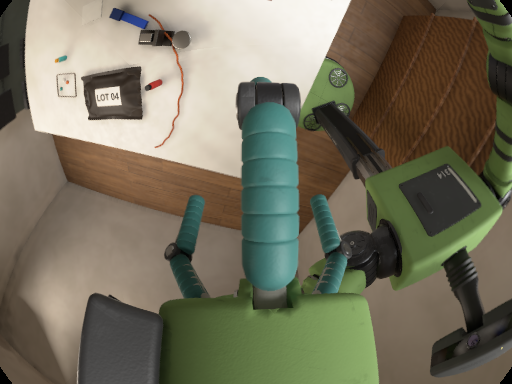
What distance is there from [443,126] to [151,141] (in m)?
1.430

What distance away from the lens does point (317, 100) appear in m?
1.081

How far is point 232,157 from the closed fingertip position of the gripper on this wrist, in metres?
0.713

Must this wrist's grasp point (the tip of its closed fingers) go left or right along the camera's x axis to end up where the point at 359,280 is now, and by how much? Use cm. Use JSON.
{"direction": "right", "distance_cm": 16.7}

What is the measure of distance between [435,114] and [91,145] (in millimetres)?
2962

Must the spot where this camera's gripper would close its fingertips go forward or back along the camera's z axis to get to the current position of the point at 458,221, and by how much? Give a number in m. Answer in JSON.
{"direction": "forward", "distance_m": 0.054}

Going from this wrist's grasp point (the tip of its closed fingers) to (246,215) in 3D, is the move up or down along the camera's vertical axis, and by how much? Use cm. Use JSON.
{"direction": "down", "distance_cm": 2.0}

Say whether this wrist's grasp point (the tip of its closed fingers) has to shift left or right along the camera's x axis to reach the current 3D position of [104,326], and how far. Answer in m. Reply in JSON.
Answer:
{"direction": "left", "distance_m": 0.038}

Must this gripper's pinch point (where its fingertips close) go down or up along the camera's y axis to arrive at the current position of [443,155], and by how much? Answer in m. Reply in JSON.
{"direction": "up", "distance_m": 0.070}

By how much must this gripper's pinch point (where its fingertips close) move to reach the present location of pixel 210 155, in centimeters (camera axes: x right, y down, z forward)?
(-20.7, -14.9, 68.4)

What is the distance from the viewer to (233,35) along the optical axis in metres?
0.473

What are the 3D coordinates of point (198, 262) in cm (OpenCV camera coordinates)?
(-64.9, 79.5, 193.9)

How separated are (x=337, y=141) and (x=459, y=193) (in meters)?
0.654

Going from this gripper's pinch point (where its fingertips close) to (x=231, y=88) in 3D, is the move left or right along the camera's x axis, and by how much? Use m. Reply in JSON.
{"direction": "left", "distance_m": 0.092}

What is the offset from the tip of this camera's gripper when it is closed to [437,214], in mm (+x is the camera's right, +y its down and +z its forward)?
(320, 55, 88)

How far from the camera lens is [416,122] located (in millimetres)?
727

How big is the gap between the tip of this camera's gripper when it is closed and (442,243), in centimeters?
32.2

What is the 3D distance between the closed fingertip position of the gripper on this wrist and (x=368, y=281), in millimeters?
306

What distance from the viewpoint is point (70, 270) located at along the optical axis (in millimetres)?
1193

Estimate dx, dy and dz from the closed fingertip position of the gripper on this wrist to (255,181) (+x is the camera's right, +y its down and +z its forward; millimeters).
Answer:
(-2, 13, -91)
